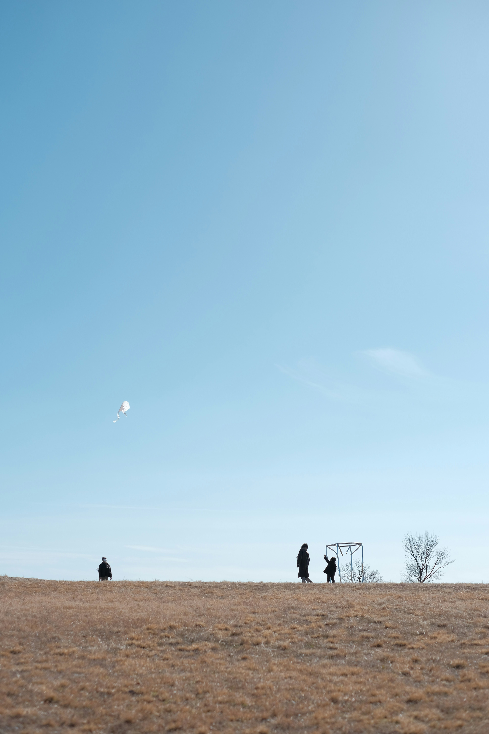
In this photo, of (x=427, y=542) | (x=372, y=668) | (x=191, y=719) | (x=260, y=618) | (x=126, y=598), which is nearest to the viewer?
(x=191, y=719)

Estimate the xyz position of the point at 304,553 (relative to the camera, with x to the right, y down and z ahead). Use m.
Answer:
(3.40, 10.53, 31.20)

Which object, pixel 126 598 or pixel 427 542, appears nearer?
pixel 126 598

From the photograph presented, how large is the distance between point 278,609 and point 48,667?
33.8 ft

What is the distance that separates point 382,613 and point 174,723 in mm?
11563

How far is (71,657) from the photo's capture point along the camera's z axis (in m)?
15.0

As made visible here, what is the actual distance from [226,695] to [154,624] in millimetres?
6703

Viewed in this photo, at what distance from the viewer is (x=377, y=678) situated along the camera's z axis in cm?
1401

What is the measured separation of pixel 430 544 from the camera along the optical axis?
241 feet

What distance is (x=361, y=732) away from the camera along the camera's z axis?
1089 cm

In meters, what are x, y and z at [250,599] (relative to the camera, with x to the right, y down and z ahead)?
(0.28, 10.21, 24.25)

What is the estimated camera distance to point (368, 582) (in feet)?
98.6

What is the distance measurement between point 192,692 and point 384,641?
699 centimetres

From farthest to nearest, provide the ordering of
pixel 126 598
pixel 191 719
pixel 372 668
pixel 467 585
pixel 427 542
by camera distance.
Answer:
pixel 427 542, pixel 467 585, pixel 126 598, pixel 372 668, pixel 191 719

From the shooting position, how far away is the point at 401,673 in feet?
47.0

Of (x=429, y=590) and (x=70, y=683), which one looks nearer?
(x=70, y=683)

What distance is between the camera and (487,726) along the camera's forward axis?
1048 centimetres

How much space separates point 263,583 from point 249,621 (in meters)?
9.78

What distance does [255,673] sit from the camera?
14555mm

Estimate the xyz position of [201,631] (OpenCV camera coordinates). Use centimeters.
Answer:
(-145, 884, 1845)

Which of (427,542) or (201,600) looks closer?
(201,600)

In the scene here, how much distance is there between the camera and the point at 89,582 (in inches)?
1147

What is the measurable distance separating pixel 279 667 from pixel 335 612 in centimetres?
661
